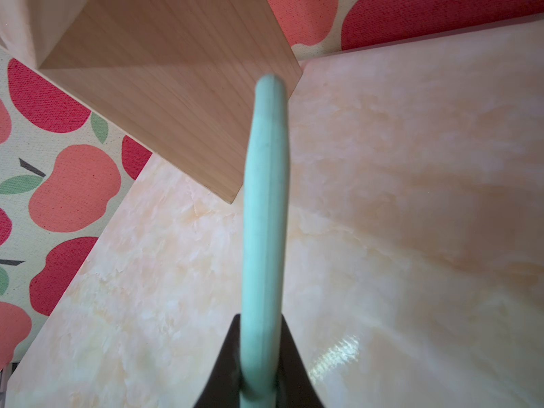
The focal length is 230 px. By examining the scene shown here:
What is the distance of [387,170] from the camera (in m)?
0.200

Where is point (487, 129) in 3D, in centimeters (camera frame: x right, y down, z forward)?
(15.4, -5.0, 17.5)

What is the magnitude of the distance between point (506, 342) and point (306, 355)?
113mm

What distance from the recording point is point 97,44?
0.149 metres

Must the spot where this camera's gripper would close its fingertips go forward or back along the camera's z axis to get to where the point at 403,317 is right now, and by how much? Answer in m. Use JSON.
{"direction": "forward", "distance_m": 0.059}

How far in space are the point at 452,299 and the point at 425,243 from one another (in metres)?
0.034

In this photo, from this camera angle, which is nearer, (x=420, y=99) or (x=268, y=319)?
(x=268, y=319)

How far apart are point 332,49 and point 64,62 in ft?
1.055

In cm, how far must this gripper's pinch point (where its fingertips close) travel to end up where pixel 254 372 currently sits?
3.2

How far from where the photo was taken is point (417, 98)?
0.213 metres

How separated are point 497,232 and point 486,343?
6.0cm

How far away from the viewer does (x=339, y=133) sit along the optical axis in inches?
9.53

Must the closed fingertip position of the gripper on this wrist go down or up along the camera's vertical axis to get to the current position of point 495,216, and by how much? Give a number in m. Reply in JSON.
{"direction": "up", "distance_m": 0.040}

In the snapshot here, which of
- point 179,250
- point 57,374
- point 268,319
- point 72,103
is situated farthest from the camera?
point 72,103

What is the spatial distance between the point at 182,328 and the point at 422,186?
0.260 m

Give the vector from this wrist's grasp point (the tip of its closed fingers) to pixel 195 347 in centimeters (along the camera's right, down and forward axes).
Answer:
(-7.1, 8.6, 13.0)

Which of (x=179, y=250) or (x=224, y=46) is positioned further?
(x=179, y=250)

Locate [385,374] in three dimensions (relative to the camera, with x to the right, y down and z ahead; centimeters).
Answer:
(6.9, 9.8, 14.9)

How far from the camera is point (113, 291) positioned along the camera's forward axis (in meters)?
0.346

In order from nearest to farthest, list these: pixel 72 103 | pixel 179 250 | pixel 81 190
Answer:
pixel 179 250
pixel 72 103
pixel 81 190

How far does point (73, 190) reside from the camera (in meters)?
0.462

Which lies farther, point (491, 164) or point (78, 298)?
point (78, 298)

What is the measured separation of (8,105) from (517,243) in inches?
26.45

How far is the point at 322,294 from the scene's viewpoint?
7.33 inches

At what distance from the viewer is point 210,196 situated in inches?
12.38

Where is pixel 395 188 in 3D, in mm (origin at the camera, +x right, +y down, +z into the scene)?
(98, -12, 191)

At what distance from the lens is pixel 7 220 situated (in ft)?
1.310
